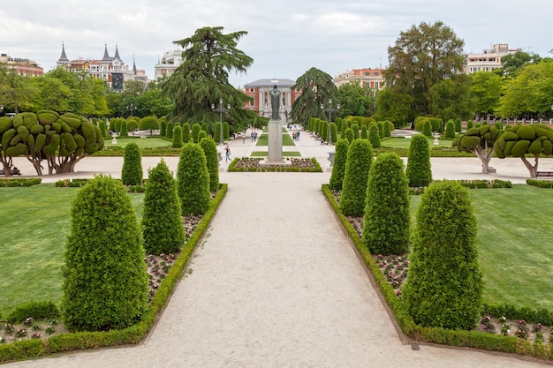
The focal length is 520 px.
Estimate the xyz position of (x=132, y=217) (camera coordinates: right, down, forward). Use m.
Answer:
(-1.99, 0.46, 7.14)

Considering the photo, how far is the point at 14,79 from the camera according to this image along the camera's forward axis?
167 feet

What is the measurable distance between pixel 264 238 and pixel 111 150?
23.8 meters

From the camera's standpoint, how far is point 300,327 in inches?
279

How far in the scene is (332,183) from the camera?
1780 cm

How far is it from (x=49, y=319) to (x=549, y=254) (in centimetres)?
932

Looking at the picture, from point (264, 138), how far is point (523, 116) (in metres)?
37.6

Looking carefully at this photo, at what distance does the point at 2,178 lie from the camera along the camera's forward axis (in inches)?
806

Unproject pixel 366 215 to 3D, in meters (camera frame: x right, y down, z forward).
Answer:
(1.86, 0.66, 10.79)

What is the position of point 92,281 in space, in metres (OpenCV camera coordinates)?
(-2.40, 1.27, 6.77)

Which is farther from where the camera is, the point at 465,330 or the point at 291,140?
the point at 291,140

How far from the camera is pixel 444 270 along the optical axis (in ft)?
22.3

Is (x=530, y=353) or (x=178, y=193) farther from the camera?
(x=178, y=193)

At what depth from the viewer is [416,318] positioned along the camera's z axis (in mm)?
6949

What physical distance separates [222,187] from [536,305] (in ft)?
39.4

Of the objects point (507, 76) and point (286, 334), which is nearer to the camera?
point (286, 334)

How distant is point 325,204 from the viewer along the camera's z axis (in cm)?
1592

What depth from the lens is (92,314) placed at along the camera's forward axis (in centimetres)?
677

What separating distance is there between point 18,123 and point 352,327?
18.2 meters

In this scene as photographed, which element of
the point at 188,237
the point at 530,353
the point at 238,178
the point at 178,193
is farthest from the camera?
the point at 238,178

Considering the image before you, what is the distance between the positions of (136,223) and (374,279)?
13.7 feet

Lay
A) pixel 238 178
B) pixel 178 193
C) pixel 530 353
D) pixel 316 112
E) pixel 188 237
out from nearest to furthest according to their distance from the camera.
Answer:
pixel 530 353, pixel 188 237, pixel 178 193, pixel 238 178, pixel 316 112

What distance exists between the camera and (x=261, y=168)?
23.7m
